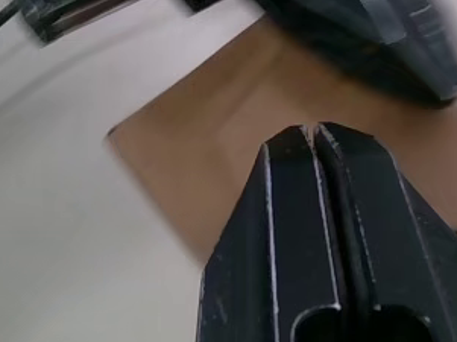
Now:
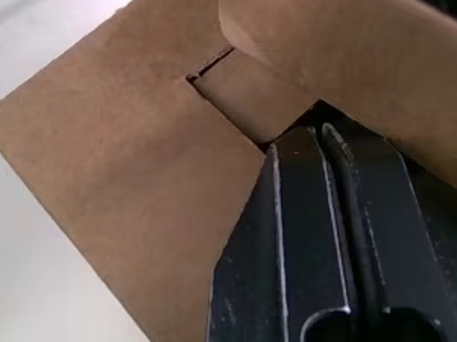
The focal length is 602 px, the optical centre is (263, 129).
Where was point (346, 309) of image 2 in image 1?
[337, 306]
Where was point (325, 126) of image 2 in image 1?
on the gripper
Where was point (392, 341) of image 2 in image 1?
on the gripper
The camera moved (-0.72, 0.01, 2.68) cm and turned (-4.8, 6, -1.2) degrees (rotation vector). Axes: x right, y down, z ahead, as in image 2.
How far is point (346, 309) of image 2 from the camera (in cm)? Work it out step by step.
Same point in image 1: (337, 306)
Lens distortion: small
With the camera's turn undone = (337, 306) rotated by (4.8, -6, 1.2) degrees = (270, 252)
Shift in x = 270 − 346 = -76 px
Pixels from centre = 270 − 263 = 7 px
Depth = (focal length × move right − pixels from centre × move ahead) ÷ shift = (602 × (-0.72) − 7 × 2.68) ÷ (-76) = (-433.44 − 18.76) ÷ (-76) = -452.2 ÷ (-76) = 6.0 cm
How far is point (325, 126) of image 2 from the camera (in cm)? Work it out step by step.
Same point in image 1: it moves with the camera, so can't triangulate
Estimated depth ≈ 9.9 cm
